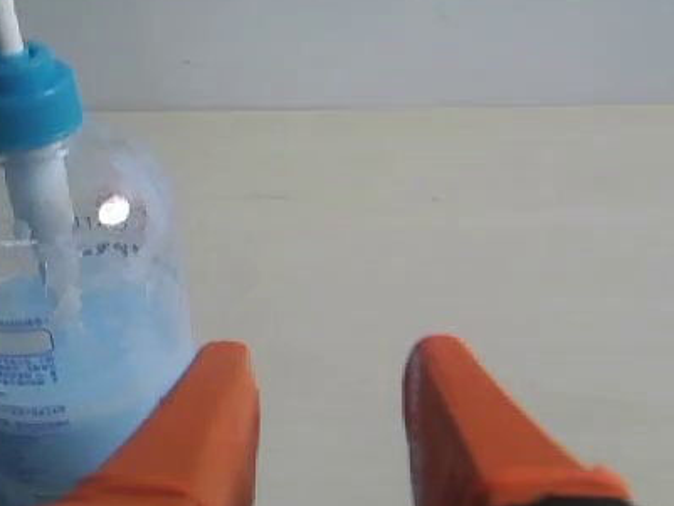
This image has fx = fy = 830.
- Depth of the bottle at 47,306 from the viewer (centimetres)? A rough figure will do. Digits only.
= 25
- Which lies at a shorter distance from the camera: point 590,389 or point 105,241?
= point 105,241
- how far away is point 175,64 from the camera in this shot
Measure in centimetres. A rough figure will do. Digits only.
= 68
- Does the camera see point 456,84 from a shorter distance than point 116,281?
= Nope
- Which is more close to camera, point 298,407 or point 138,498?
= point 138,498
